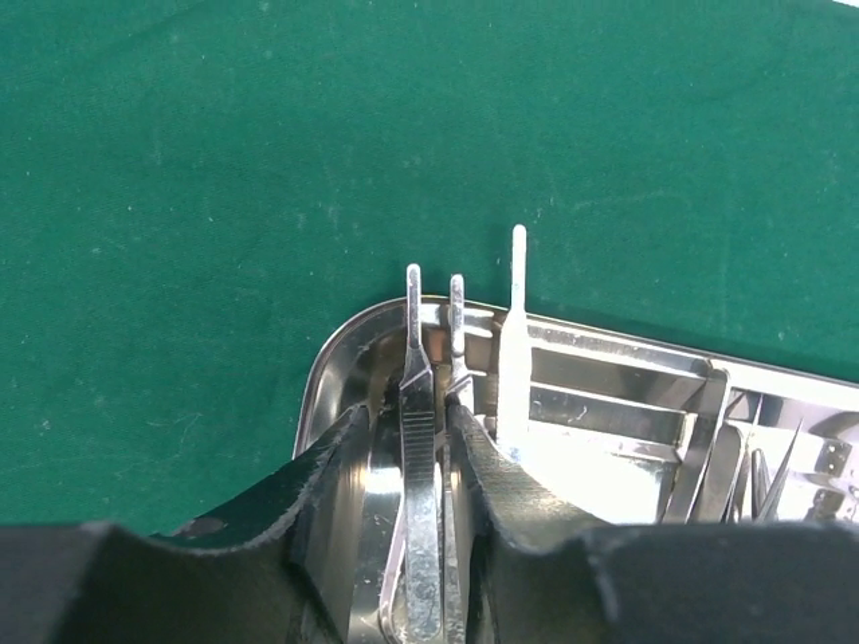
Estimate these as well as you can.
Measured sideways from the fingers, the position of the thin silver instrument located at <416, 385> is 0.2 cm to the right.
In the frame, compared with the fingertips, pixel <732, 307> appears higher.
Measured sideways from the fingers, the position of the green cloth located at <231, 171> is 4.8 cm to the left.
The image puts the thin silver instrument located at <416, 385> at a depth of 15.5 cm.
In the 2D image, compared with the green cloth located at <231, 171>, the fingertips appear lower.
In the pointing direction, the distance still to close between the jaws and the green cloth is 4.6 cm.
